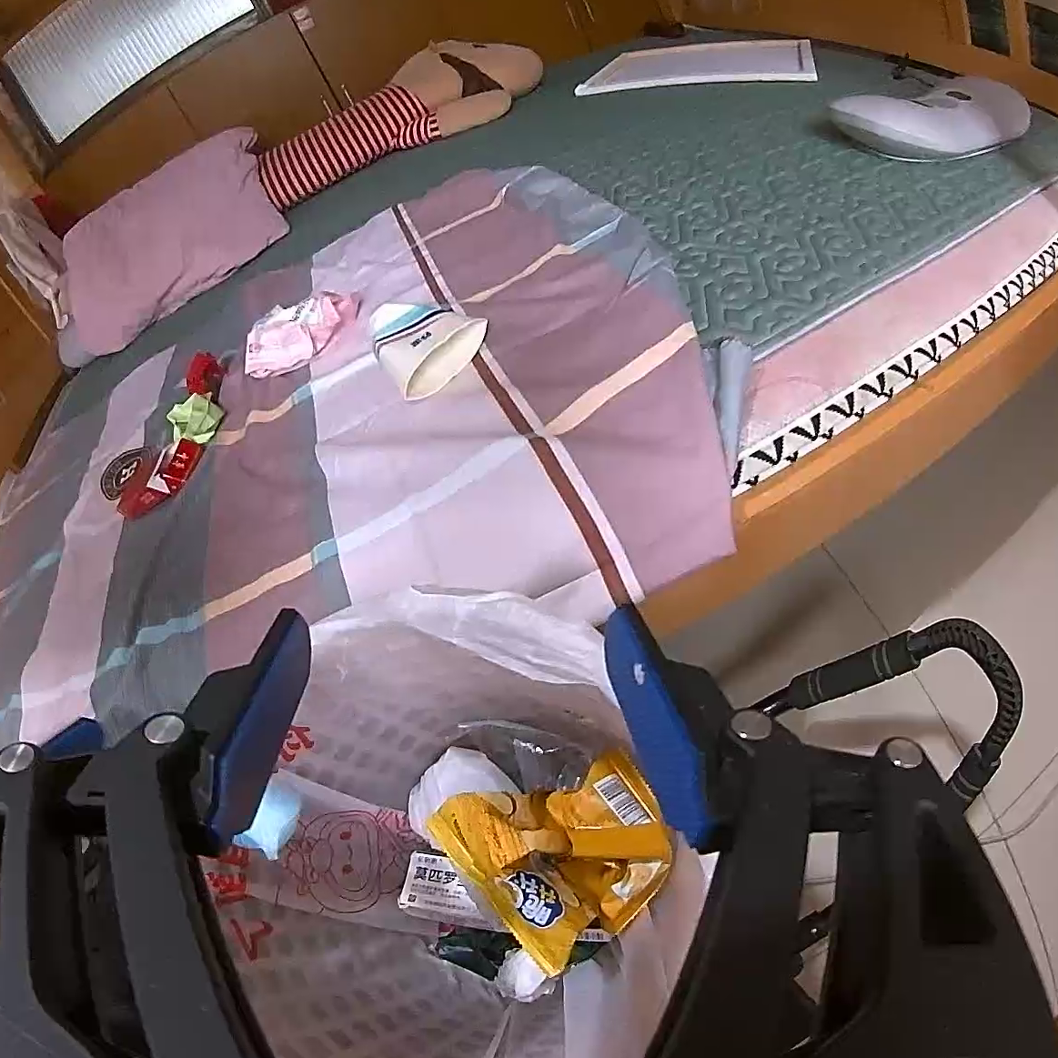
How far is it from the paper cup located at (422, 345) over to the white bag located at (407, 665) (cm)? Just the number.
25.2

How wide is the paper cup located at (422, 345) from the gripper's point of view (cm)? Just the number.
8.1

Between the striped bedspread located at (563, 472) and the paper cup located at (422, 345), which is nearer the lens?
striped bedspread

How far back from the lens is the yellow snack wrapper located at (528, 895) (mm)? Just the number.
222

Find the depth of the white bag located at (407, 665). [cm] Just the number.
27.7

